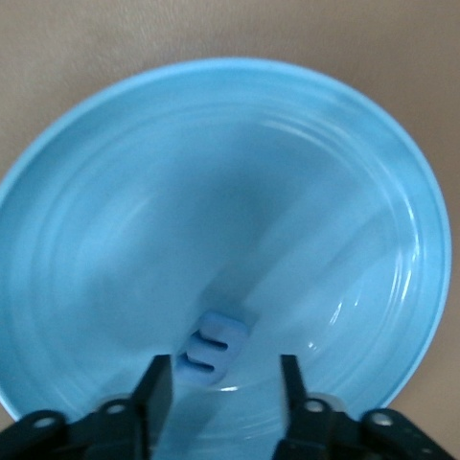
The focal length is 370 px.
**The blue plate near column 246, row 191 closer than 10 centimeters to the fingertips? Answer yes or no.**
Yes

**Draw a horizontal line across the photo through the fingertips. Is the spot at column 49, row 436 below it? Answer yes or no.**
Yes

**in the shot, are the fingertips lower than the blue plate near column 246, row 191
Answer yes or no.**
Yes

